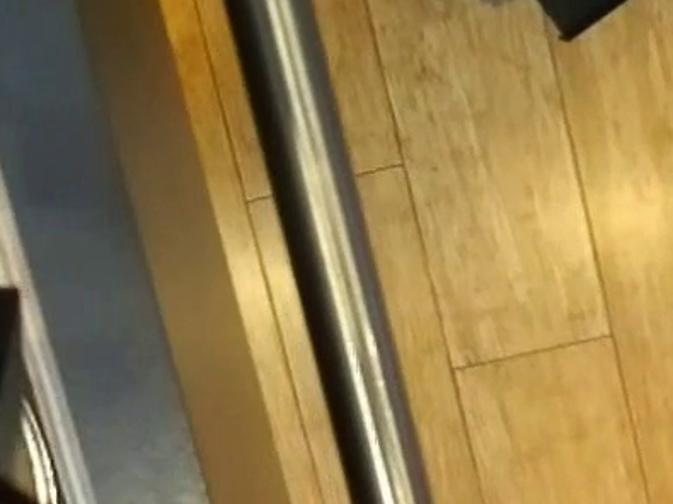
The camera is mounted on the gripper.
[request] Measure the straight-line distance from point (583,317) to point (343,172). Measure in millimetres.
[reply] 993 mm
[request] How far does the camera sit from point (465,85) in millimetres?
[reply] 1139 mm
[request] What distance is point (472,103) from the camera at in millimetres?
[reply] 1143 mm
[request] At what distance from the camera does point (343,172) appear in millimetres?
[reply] 233 mm
[request] For the log: distance between point (472,103) and point (111,184) in millimetres?
[reply] 968 mm
